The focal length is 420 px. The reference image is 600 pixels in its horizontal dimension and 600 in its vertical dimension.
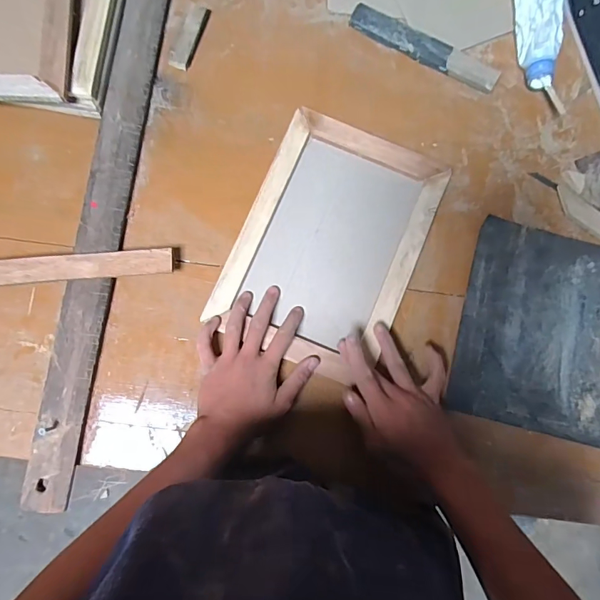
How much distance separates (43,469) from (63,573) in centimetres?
19.1

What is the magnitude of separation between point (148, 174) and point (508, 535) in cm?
54.1

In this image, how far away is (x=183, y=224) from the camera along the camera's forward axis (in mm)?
521

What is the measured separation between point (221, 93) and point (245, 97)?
0.03m

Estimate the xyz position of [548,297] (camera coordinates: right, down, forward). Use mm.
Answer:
(306, -2, 525)

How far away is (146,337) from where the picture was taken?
50.1 centimetres

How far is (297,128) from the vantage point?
20.81 inches

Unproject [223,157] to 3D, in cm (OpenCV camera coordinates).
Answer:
(-9.6, -17.9, 53.4)

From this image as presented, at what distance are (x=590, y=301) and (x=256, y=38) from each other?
0.54m

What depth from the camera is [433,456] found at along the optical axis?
421mm

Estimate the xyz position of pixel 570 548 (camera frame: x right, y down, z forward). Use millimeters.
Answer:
(799, 736, 1249)

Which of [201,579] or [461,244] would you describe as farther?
[461,244]

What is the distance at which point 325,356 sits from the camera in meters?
0.50

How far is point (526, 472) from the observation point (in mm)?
494

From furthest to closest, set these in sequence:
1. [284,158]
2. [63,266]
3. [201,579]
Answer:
[284,158] > [63,266] > [201,579]

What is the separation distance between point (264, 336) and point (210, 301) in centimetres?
7.7

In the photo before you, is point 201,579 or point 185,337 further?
point 185,337

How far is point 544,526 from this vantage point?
126.6 centimetres

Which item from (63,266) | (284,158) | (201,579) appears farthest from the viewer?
(284,158)

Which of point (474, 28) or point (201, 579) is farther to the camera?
point (474, 28)

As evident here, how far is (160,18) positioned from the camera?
21.44 inches

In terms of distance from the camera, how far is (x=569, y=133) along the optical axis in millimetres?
558

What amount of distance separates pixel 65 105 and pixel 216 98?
0.18 m
